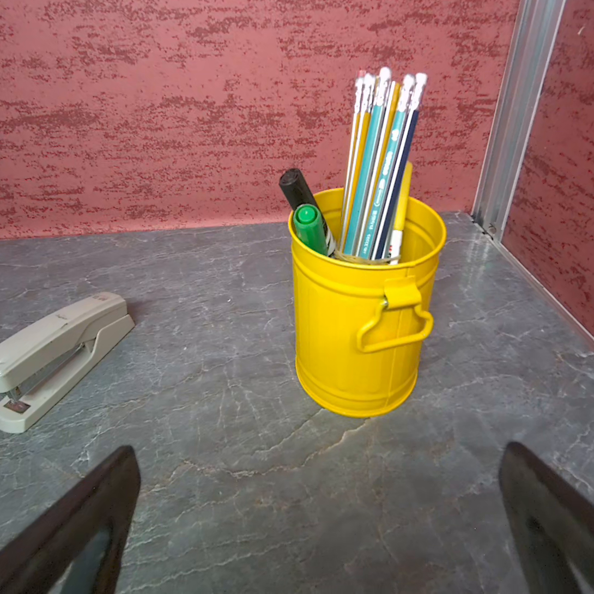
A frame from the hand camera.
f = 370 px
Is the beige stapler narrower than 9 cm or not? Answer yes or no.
Yes
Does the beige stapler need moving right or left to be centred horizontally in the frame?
Right
